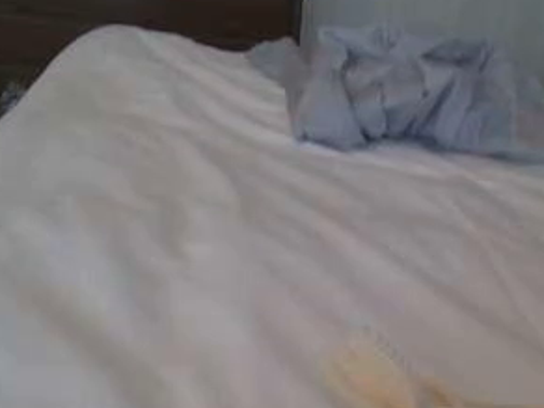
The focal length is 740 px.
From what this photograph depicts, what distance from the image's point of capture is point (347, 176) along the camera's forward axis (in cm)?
72.2

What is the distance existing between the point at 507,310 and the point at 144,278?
0.229 m

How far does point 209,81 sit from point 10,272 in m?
0.733

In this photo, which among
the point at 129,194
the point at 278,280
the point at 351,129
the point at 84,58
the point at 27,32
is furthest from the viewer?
the point at 27,32

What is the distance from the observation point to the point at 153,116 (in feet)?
2.949

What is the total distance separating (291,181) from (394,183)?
0.098 m

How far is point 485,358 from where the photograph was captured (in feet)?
1.308

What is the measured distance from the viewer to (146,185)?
2.048 ft

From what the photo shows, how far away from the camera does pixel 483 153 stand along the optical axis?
890 millimetres

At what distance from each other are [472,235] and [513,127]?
1.249 feet

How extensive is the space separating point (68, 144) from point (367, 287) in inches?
14.25

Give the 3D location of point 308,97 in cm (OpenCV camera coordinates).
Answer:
(4.4, -12.0, 86.8)

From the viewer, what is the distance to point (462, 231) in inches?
22.73

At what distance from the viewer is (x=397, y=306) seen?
1.457 ft

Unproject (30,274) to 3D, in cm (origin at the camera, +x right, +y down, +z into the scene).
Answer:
(-13.7, 4.2, 44.2)

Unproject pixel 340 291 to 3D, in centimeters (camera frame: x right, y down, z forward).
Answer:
(4.3, 5.5, 45.6)

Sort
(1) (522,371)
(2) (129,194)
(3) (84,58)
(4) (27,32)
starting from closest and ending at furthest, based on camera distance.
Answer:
(1) (522,371), (2) (129,194), (3) (84,58), (4) (27,32)

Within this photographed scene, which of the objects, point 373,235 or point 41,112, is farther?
point 41,112

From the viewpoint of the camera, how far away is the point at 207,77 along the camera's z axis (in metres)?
1.159

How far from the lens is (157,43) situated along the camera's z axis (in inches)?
52.06

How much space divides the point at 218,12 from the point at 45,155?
7.319 ft

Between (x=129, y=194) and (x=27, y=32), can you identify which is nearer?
(x=129, y=194)

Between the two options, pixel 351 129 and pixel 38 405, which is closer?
pixel 38 405
